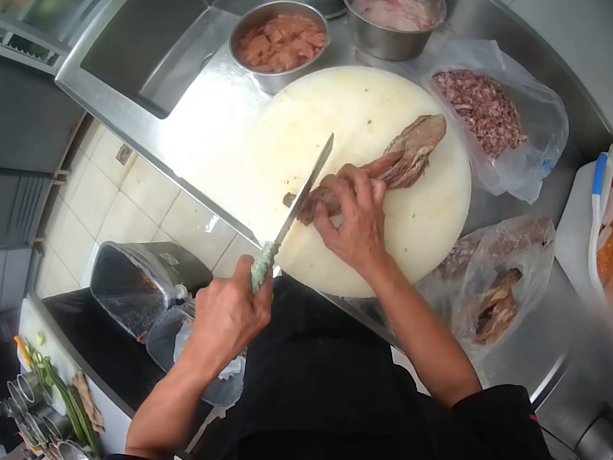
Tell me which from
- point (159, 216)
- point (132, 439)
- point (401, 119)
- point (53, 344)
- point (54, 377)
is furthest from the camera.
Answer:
point (159, 216)

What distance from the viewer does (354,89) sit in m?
0.393

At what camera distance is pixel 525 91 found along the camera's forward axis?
0.364 m

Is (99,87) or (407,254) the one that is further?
(99,87)

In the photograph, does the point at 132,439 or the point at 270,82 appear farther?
the point at 270,82

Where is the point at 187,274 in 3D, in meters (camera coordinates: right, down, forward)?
(-0.487, 0.182, 1.068)

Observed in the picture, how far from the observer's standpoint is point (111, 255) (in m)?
0.955

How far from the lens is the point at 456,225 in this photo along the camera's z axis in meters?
0.395

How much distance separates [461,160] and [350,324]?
0.351m

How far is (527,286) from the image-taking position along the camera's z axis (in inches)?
17.98

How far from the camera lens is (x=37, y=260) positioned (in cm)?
122.8

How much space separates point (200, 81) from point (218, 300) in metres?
0.480

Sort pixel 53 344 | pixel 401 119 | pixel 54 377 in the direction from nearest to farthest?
pixel 401 119 < pixel 54 377 < pixel 53 344

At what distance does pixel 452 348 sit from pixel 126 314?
43.61 inches

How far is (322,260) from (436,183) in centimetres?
21.9

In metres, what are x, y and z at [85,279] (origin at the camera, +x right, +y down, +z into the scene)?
(-1.387, 0.311, 1.328)

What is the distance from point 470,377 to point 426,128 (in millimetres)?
343

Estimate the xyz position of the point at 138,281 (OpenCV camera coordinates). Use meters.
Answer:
(-0.794, 0.245, 1.132)

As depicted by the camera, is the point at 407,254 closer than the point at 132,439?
No

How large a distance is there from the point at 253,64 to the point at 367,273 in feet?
1.306

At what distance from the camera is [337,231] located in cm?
37.5

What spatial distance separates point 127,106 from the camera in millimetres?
521

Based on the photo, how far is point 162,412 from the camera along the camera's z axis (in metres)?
0.241
